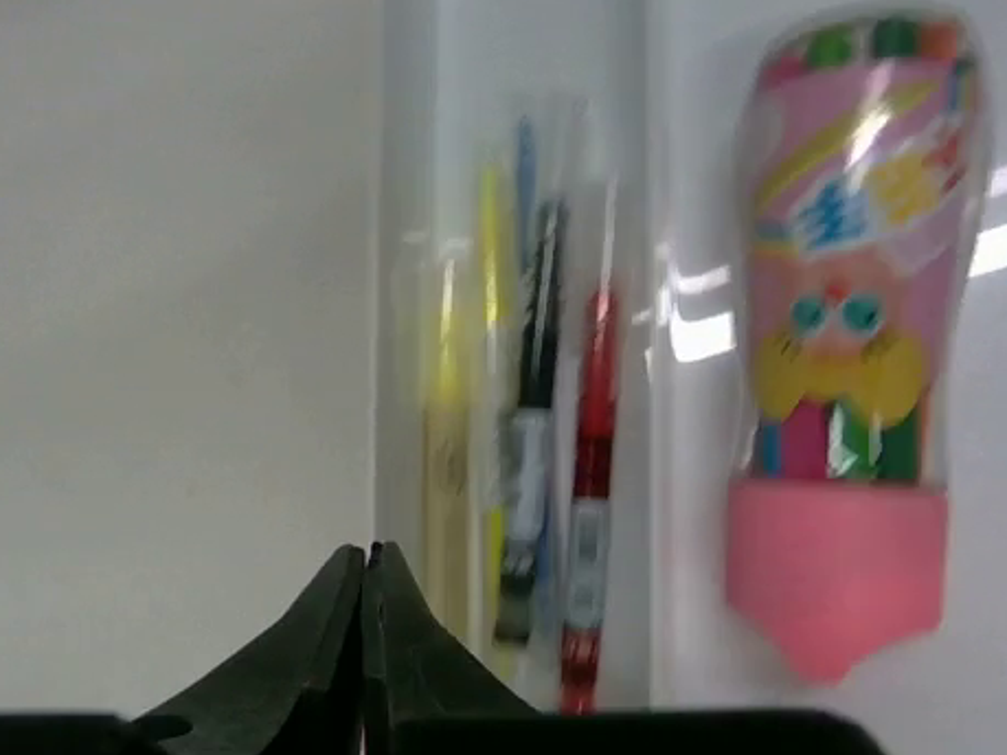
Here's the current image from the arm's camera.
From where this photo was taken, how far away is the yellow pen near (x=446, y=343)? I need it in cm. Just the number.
24.6

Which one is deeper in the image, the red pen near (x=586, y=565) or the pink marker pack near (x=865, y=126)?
red pen

